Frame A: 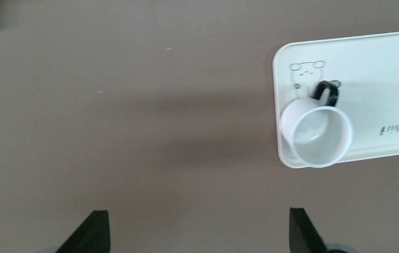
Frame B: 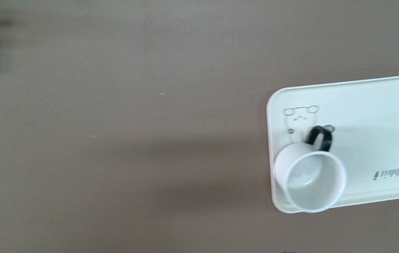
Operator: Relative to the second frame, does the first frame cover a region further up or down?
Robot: down
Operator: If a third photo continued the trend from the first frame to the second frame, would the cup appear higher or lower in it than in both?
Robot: lower
